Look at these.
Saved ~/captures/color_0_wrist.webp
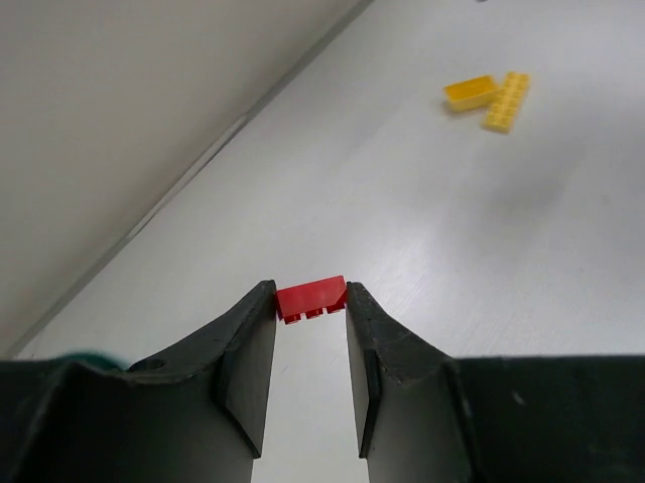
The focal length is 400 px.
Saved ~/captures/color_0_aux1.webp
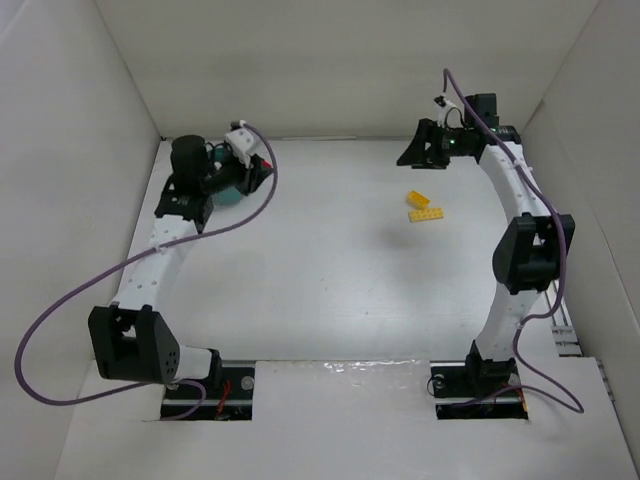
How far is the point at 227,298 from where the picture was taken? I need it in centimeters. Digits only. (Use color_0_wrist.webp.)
45.1

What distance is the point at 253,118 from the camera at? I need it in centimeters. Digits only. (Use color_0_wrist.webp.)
58.5

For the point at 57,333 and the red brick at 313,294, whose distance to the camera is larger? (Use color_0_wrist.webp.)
point at 57,333

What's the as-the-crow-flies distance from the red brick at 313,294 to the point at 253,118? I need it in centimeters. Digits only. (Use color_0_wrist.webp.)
51.1

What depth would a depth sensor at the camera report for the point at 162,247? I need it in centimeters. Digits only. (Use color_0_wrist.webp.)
50.1

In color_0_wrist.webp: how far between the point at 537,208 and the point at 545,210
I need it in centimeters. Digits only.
0.8

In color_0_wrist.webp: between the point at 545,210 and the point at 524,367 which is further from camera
point at 545,210

